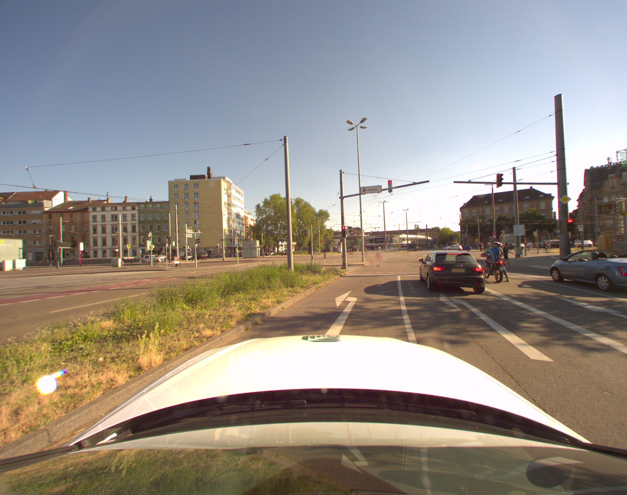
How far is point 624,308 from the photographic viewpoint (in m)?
5.64

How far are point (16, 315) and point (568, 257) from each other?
1897 cm

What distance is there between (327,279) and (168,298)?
20.0 ft

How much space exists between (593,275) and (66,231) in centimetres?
10237

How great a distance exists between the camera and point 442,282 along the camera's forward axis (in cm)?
778

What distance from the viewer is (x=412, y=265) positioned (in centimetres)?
2048

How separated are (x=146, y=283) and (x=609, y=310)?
18.0 meters

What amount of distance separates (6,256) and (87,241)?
45.6m

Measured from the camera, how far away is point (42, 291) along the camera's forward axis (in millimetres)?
11117

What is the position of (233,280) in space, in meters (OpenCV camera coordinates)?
(-3.12, 1.26, 8.70)

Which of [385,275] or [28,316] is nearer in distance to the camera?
[28,316]

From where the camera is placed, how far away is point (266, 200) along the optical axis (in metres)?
76.5

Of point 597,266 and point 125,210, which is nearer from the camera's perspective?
point 597,266

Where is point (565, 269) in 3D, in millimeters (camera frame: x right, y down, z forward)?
(10304, 951, 9750)

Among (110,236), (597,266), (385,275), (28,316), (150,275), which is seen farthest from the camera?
(110,236)

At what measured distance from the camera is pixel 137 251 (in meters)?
68.1

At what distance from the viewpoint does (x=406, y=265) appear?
66.1 ft

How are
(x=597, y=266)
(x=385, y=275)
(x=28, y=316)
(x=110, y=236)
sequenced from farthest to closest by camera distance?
(x=110, y=236) → (x=385, y=275) → (x=597, y=266) → (x=28, y=316)

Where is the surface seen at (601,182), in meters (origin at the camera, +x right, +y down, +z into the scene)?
(96.04, -21.43, 79.40)

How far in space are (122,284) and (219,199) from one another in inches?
2372

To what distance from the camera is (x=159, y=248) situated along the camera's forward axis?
6794 centimetres

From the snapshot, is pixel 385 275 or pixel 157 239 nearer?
pixel 385 275

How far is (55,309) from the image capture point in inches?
280
